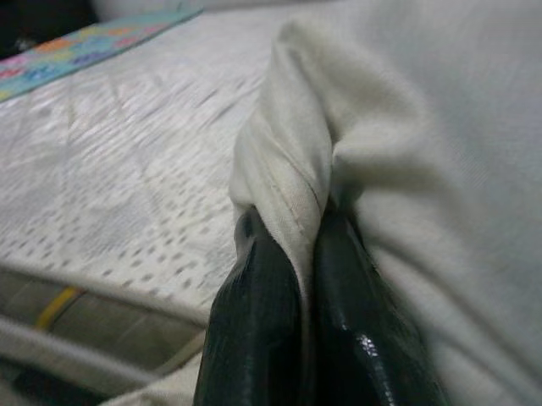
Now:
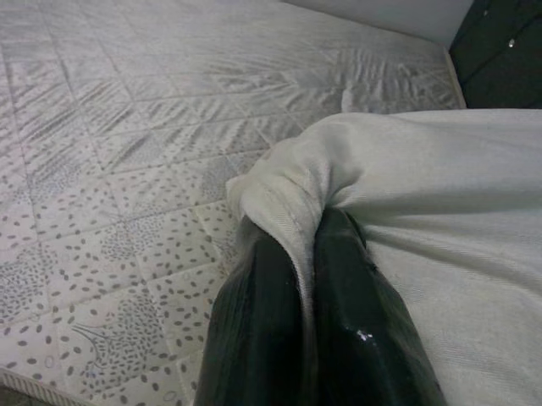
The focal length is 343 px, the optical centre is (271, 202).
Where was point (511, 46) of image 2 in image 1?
out of view
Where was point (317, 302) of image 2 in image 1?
on the gripper
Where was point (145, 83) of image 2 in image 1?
[227, 72]
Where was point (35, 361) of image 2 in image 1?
[150, 277]
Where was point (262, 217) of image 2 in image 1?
moved
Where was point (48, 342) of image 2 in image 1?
[162, 261]
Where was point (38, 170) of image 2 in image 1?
[142, 141]
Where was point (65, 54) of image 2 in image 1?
[158, 72]
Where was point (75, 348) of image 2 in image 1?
[190, 263]
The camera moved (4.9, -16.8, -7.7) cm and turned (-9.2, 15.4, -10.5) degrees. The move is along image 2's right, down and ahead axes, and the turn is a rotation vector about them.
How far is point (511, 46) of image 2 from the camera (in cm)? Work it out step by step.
In image 1: out of view, so can't triangulate
Depth: about 76.1 cm
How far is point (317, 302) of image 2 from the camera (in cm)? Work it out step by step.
In image 1: it moves with the camera, so can't triangulate
Depth: about 6.4 cm
